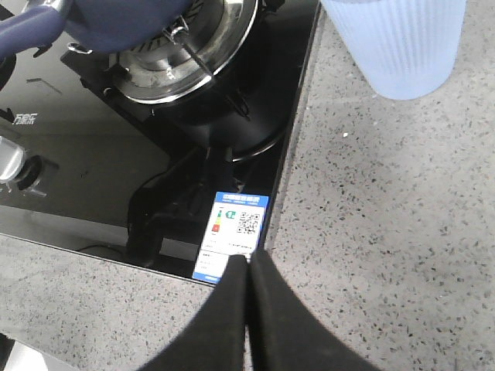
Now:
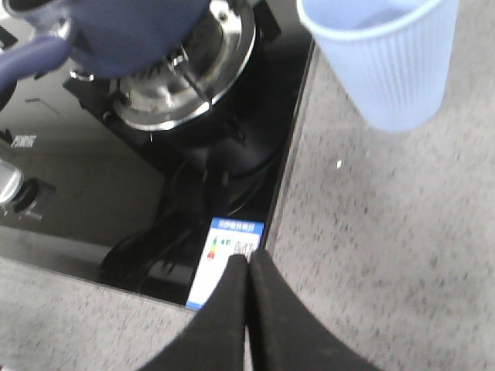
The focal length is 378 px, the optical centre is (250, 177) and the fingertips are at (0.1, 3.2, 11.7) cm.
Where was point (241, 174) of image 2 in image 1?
[245, 149]
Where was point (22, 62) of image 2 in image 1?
[15, 34]
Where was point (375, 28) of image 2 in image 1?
out of view
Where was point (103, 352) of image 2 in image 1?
[111, 323]
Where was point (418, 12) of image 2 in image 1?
out of view
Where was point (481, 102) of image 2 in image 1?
[494, 67]
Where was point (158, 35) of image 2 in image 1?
[155, 3]
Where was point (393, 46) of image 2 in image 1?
[404, 6]
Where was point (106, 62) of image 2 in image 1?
[103, 35]
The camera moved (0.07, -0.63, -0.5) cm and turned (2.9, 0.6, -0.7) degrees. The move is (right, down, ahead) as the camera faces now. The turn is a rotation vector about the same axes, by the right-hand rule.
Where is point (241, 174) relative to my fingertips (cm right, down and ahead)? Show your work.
Match in image 1: (245, 149)
Lens distortion: small
Without the rotation = (245, 149) rotated by (-2.9, -0.6, 0.7) degrees = (241, 168)
Shift in y = 168 - 174 = -6 px, too small to triangulate
Estimated depth: about 30.9 cm
Right of the camera = (x - centre x) * depth / focal length = (241 - 250) * 30.9 / 378 = -0.7 cm
Down from the camera = (y - centre y) * depth / focal length = (174 - 177) * 30.9 / 378 = -0.2 cm
Offset = (right, down, depth) - fingertips = (-0.7, -0.2, 30.9) - (0.1, 3.2, 11.7) = (-0.8, -3.4, 19.2) cm
Between the fingers? no
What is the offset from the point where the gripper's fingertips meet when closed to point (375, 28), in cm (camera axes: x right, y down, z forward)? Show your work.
Match in image 1: out of view, so can't triangulate
Estimated depth: about 17.8 cm
Right of the camera = (x - centre x) * depth / focal length = (375 - 250) * 17.8 / 378 = 5.9 cm
Down from the camera = (y - centre y) * depth / focal length = (28 - 177) * 17.8 / 378 = -7.0 cm
Offset = (right, down, depth) - fingertips = (5.9, -7.0, 17.8) - (0.1, 3.2, 11.7) = (5.8, -10.2, 6.1) cm
Between the fingers? no
